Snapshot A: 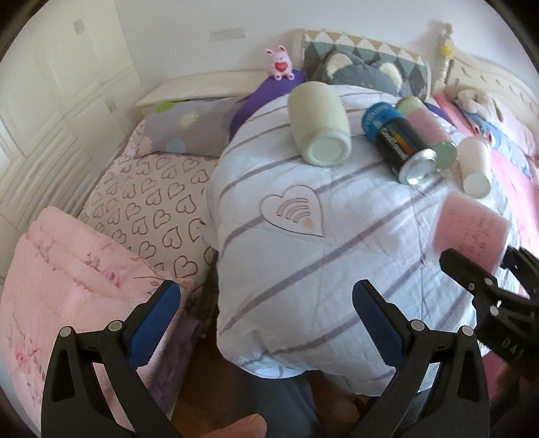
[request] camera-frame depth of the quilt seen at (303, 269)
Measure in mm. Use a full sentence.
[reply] From the lens, the quilt seen at (303, 269) is about 178 mm away.
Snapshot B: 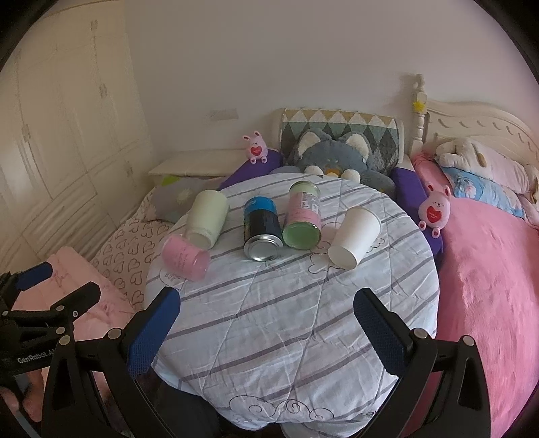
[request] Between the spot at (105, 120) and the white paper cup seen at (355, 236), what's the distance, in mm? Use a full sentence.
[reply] The distance of the spot at (105, 120) from the white paper cup seen at (355, 236) is about 2050 mm.
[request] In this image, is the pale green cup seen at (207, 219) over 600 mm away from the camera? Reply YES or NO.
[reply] NO.
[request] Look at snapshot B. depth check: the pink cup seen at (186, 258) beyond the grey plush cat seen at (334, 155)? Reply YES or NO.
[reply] NO.
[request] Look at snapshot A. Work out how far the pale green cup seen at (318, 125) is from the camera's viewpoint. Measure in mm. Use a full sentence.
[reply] From where the picture was taken, the pale green cup seen at (318, 125) is about 204 mm away.
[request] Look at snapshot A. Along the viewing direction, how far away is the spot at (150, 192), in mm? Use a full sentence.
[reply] Along the camera's viewing axis, the spot at (150, 192) is 848 mm out.
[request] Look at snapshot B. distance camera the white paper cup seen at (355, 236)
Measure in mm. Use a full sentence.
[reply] The distance between the lens and the white paper cup seen at (355, 236) is 297 mm.
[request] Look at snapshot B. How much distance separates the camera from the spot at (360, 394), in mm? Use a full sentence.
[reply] In camera coordinates, the spot at (360, 394) has a depth of 168 mm.
